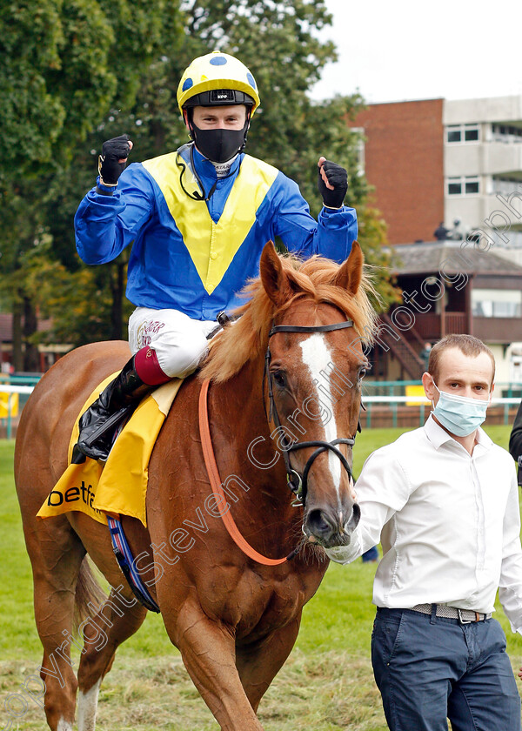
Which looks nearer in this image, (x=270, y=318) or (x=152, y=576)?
(x=270, y=318)

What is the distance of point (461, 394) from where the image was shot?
5453 mm

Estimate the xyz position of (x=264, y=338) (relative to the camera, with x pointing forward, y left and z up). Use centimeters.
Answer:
(537, -1, 9)

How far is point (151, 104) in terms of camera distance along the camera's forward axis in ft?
140

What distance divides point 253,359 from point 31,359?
6555cm

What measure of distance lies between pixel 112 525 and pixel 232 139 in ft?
5.34

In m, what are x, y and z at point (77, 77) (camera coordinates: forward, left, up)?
(30.75, 3.37, 5.30)

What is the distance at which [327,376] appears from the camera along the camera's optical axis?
4.82 metres

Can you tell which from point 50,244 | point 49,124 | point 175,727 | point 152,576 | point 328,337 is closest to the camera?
point 328,337

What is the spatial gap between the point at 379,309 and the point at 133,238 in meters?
1.11

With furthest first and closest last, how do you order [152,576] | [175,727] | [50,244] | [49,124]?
[50,244], [49,124], [175,727], [152,576]

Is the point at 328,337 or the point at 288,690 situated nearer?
the point at 328,337

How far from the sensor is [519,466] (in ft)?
27.8

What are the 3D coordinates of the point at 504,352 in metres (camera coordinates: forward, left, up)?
(72.50, -10.54, 0.58)

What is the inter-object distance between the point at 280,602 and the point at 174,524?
1.51ft

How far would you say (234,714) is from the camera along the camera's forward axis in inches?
200

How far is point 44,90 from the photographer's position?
95.6ft

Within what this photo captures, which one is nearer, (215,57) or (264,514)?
(264,514)

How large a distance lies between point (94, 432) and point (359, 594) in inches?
280

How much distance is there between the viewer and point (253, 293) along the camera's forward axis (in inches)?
224

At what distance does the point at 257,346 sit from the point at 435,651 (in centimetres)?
116

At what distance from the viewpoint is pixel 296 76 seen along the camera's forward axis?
137 feet

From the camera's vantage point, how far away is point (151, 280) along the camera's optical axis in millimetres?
7000
